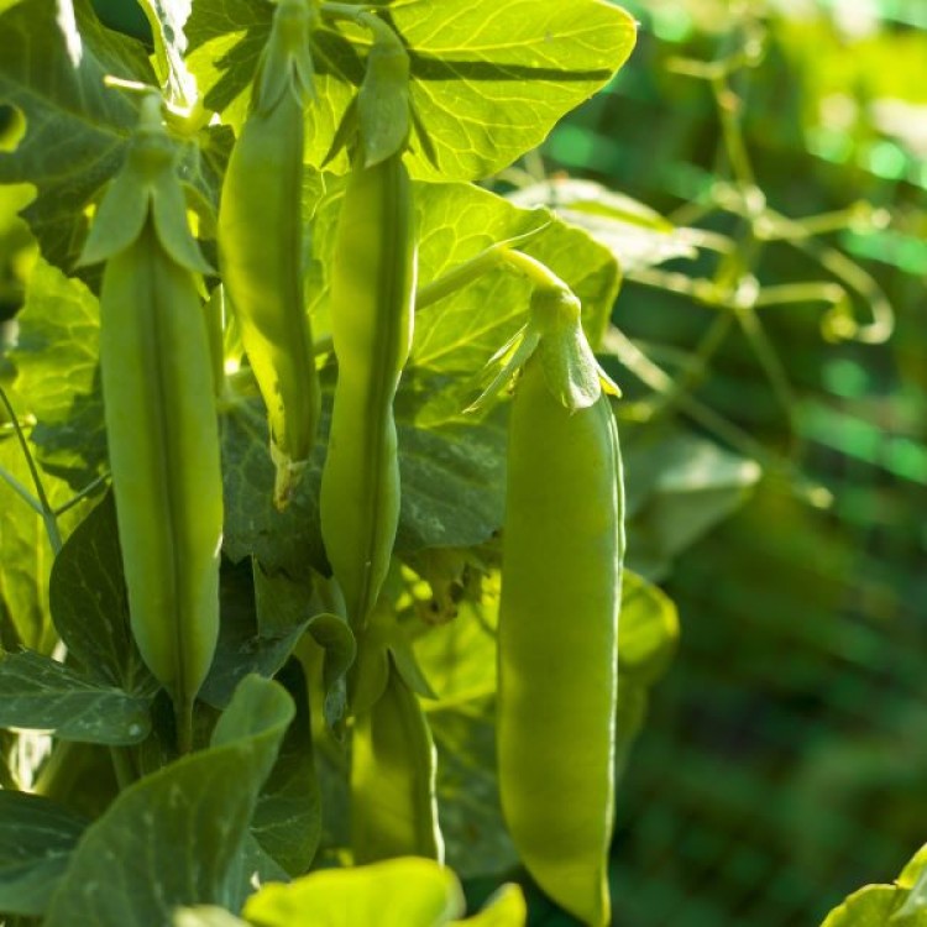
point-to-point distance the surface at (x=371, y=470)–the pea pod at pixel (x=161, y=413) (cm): 3.7
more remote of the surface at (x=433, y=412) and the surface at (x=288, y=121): surface at (x=433, y=412)
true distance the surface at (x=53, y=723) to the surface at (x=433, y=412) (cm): 8.3
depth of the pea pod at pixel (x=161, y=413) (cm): 34.6
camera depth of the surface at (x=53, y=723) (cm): 36.0
